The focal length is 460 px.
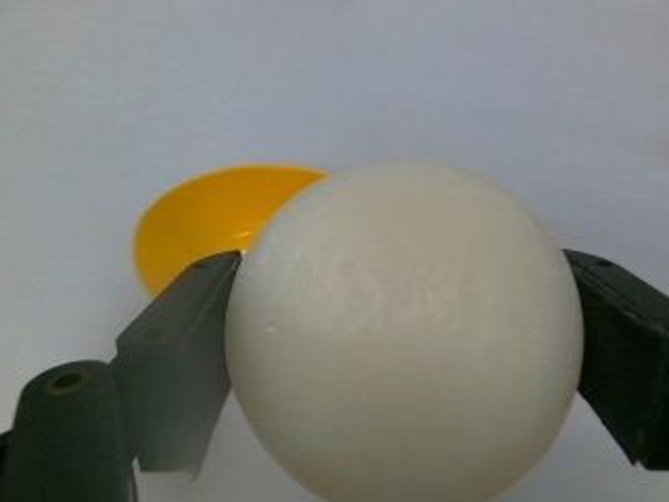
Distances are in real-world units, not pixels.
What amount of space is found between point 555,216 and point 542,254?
0.477ft

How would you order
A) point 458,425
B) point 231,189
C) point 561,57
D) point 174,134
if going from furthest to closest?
point 174,134, point 561,57, point 231,189, point 458,425

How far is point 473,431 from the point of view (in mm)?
69

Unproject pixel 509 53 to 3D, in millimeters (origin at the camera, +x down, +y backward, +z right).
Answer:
(-114, -257, 101)

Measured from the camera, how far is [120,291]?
0.243 meters

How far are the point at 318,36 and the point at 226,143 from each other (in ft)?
0.315

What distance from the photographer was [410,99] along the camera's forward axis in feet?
0.844

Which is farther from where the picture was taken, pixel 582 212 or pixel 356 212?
pixel 582 212

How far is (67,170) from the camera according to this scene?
0.955 ft

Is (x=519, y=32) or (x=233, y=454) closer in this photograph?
(x=233, y=454)

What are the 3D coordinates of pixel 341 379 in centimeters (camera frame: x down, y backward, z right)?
(2.0, -7.2, 0.1)

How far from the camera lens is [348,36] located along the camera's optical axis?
0.953ft

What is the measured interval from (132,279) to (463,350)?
0.216 meters

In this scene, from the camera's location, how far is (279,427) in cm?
7.6

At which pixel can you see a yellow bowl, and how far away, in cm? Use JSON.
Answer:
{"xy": [212, 224], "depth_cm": 19.6}

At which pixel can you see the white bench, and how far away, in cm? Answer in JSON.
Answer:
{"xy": [542, 95], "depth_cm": 23.9}

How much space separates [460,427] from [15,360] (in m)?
0.249

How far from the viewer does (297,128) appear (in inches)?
10.46

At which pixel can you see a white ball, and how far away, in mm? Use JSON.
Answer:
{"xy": [402, 331], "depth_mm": 71}

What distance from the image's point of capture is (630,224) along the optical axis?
199mm
